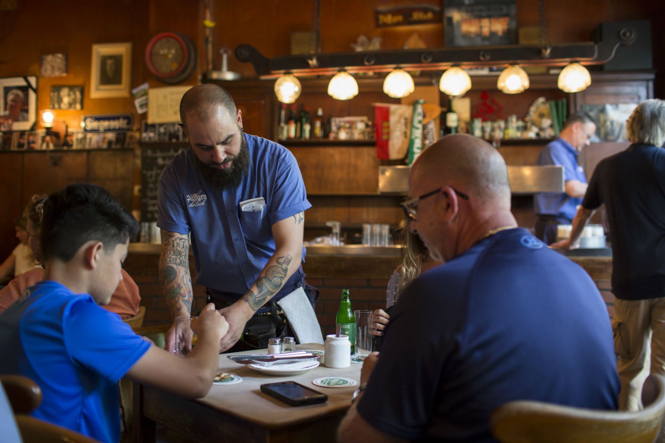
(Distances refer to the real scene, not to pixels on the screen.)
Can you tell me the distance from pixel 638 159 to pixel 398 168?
294 centimetres

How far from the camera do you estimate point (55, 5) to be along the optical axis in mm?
7281

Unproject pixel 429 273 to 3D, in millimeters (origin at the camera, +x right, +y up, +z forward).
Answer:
(176, -94, 1006)

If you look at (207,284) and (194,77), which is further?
(194,77)

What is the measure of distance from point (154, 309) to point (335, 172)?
2.87m

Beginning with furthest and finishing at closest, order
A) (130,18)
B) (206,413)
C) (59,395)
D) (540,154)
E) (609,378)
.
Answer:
(130,18) → (540,154) → (206,413) → (59,395) → (609,378)

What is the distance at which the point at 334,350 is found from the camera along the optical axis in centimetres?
179

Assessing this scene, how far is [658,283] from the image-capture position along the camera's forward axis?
293 cm

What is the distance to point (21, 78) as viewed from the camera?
733 cm

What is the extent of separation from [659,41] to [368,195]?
12.2ft

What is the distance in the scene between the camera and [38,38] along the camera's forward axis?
288 inches

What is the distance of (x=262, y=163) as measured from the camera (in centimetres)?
234

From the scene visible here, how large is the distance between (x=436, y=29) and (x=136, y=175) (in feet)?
13.2

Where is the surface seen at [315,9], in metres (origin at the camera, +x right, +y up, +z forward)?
(-0.21, 2.55, 6.68)

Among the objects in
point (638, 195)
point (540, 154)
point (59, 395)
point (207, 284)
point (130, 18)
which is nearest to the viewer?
point (59, 395)

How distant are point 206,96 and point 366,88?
463 cm

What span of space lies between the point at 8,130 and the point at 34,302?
724cm

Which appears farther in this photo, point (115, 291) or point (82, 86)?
point (82, 86)

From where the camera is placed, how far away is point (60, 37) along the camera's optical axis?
7.25 metres

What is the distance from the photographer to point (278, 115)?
6.56 meters

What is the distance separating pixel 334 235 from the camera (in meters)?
5.91

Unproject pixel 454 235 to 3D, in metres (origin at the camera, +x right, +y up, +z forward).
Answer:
(0.26, -0.03, 1.17)

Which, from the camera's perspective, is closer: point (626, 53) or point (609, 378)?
point (609, 378)
